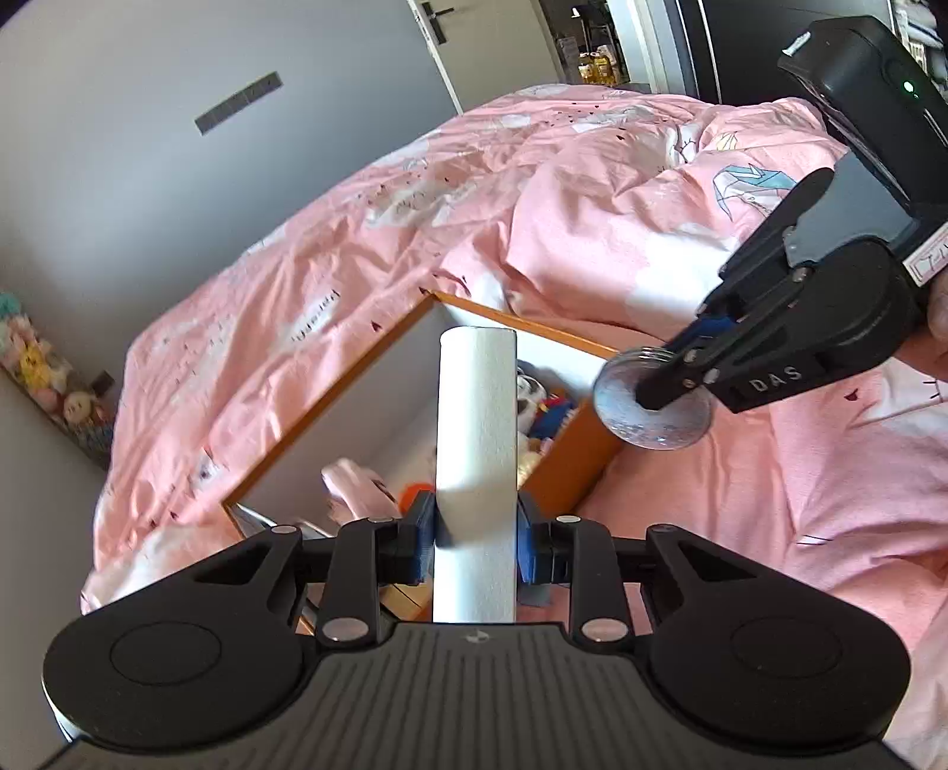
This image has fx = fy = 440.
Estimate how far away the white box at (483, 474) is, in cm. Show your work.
Physical span ≈ 2.6 cm
Edge pixels: (436, 474), (516, 475)
Span in pixels = √((516 − 436)² + (475 − 474)²) = 80 px
Distance = focal length × physical span / span in pixels = 440 × 2.6 / 80 = 14.3 cm
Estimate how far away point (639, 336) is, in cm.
42.4
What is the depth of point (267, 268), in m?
0.803
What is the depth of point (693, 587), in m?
0.066
